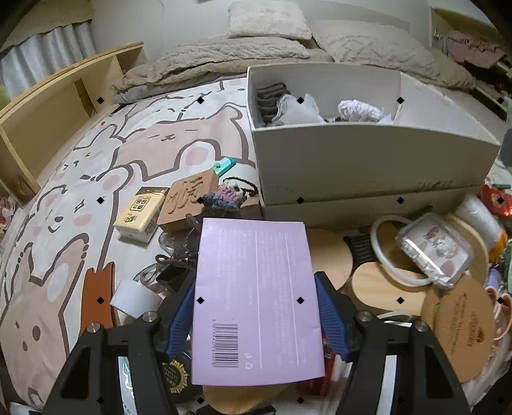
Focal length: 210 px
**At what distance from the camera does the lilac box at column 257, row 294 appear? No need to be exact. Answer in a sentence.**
In this image, the depth of the lilac box at column 257, row 294 is roughly 10 cm.

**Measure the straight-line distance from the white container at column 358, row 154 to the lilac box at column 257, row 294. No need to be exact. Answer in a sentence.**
The direct distance between the white container at column 358, row 154 and the lilac box at column 257, row 294 works out to 12 cm.

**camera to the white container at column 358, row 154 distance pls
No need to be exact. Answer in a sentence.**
The photo places the white container at column 358, row 154 at a depth of 13 cm.

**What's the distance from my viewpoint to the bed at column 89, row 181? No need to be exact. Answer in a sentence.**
Looking through the camera, the bed at column 89, row 181 is about 33 cm away.

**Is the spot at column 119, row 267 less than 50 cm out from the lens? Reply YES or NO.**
YES

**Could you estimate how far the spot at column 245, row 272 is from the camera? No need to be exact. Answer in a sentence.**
From the look of it, the spot at column 245, row 272 is 10 cm from the camera.

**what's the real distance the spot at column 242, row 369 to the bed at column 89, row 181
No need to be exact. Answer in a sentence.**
distance from the spot at column 242, row 369 to the bed at column 89, row 181 is roughly 46 cm

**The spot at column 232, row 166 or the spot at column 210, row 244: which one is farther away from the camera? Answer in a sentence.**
Between the spot at column 232, row 166 and the spot at column 210, row 244, the more distant from the lens is the spot at column 232, row 166.

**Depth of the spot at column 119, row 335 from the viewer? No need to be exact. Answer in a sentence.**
The z-distance from the camera to the spot at column 119, row 335 is 6 cm.

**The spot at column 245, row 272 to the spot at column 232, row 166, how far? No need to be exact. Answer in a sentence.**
The direct distance between the spot at column 245, row 272 and the spot at column 232, row 166 works out to 22 cm.

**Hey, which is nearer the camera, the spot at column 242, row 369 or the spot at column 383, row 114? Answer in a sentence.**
Depth-wise, of the spot at column 242, row 369 and the spot at column 383, row 114, the nearer is the spot at column 242, row 369.

